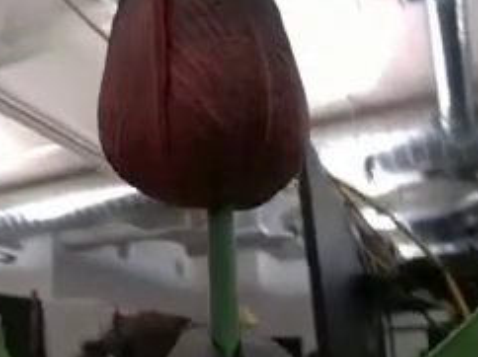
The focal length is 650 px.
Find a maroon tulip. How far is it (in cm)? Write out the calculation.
Pixel: (202, 48)
Endpoints: (105, 65), (298, 72)
Size in pixels = √((298 − 105)² + (72 − 65)²) = 193 px
True size ≈ 3.3 cm
Depth = focal length × true size ÷ size in pixels = 650 × 3.3 ÷ 193 = 11.1 cm
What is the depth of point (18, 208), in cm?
510.1
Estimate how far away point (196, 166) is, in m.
0.102
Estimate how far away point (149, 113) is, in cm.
10.2
